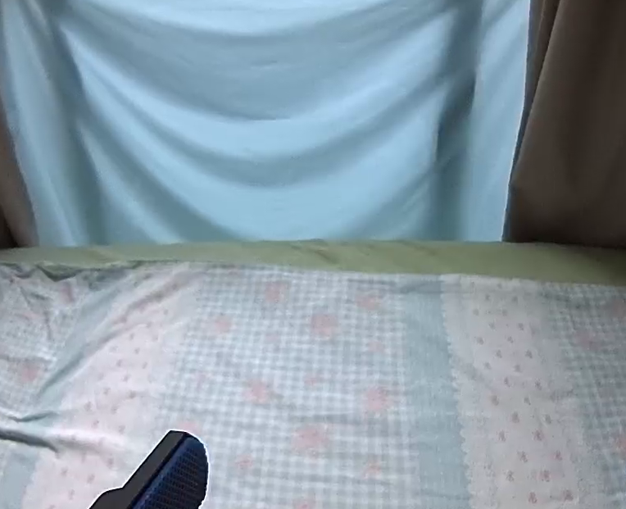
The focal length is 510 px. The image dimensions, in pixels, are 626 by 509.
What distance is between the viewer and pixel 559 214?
3.036ft

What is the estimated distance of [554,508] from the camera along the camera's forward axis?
0.51 metres

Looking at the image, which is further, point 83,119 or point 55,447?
point 83,119

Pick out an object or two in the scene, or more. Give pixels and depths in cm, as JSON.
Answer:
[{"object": "light blue cloth", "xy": [265, 88], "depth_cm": 106.0}]

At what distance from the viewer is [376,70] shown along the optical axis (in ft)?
3.32

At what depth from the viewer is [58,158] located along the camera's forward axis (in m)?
1.21

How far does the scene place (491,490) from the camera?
1.777 ft

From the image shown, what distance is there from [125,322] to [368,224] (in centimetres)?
63.1

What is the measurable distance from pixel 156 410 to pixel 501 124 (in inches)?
35.54

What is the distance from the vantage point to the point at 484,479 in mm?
556

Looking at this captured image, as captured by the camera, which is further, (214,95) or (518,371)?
(214,95)

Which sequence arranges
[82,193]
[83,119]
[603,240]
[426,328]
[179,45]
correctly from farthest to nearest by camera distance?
[82,193]
[83,119]
[179,45]
[603,240]
[426,328]

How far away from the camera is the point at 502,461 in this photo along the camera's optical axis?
57.1 cm

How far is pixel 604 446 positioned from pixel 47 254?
1.14 m

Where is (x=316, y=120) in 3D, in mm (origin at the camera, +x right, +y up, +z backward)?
(1, 295, -1091)

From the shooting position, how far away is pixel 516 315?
0.78 meters

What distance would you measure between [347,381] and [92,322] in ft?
1.57

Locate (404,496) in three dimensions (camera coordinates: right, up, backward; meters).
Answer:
(0.101, -0.291, -0.552)
